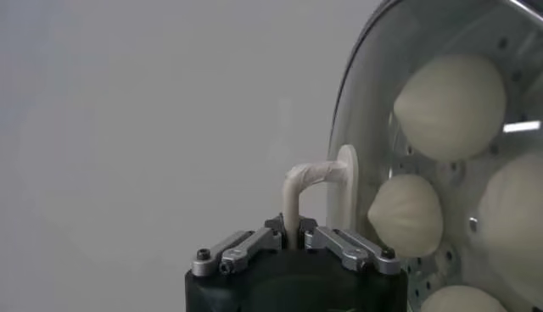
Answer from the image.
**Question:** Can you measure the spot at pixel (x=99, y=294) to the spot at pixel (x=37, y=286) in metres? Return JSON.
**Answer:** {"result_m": 0.104}

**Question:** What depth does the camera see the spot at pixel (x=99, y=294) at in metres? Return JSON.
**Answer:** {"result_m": 0.474}

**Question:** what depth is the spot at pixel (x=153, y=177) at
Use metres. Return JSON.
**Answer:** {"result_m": 0.487}

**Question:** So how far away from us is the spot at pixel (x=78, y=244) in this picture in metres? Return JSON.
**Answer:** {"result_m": 0.475}

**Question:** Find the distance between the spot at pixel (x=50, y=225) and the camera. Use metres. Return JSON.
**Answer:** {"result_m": 0.476}

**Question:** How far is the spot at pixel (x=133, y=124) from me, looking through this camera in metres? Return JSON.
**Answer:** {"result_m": 0.488}

